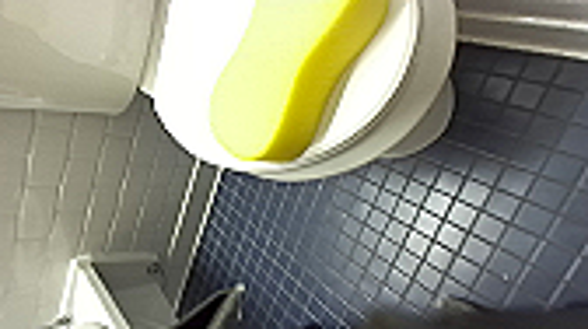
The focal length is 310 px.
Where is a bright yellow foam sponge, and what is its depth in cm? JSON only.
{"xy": [306, 36], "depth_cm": 27.4}
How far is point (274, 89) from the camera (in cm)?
29.6
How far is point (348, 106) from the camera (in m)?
0.313
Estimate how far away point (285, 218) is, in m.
0.949
